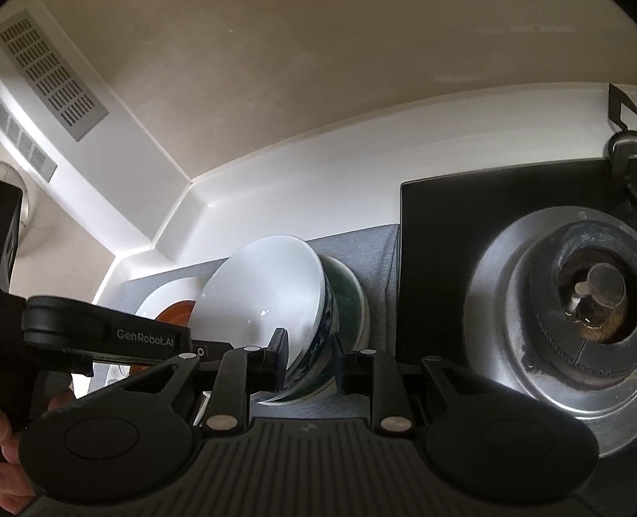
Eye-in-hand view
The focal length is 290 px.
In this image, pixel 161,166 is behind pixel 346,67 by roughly 152 millimetres.
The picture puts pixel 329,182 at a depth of 372 millimetres.
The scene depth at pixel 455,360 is 178 millimetres.
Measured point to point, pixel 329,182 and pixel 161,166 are 289 millimetres apart.
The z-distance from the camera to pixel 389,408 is 63 millimetres.
